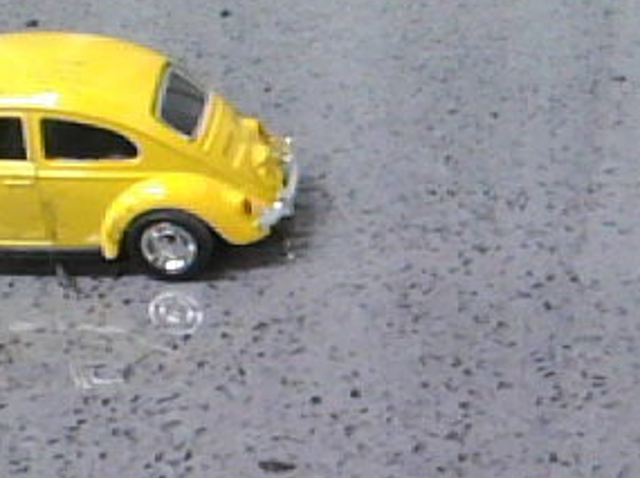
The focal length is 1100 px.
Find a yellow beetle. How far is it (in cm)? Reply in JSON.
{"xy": [41, 158], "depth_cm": 22.4}
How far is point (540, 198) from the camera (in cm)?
26.6
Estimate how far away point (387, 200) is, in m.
0.27
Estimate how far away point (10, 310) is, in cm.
22.9
